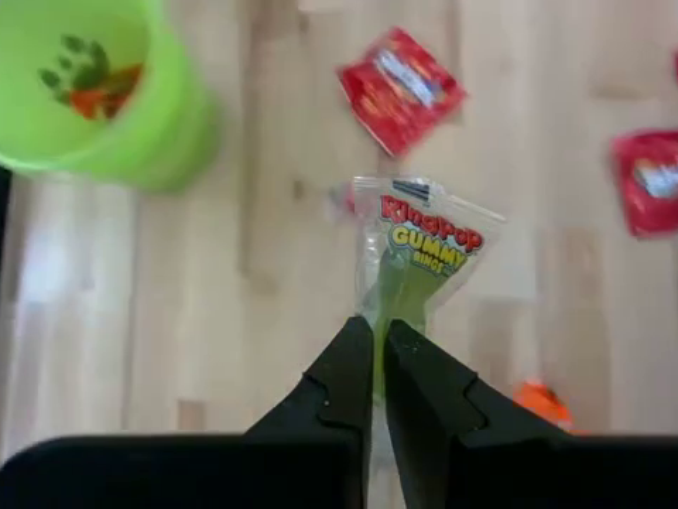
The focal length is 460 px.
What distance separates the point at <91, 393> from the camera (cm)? 36.9 centimeters
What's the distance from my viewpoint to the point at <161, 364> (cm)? 36.0 centimeters
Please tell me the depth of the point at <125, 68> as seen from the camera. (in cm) 38.1 centimeters
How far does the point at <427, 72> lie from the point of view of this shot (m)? 0.347 meters
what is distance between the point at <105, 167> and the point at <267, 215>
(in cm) 12.0 centimeters
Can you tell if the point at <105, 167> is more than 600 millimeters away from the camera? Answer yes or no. no
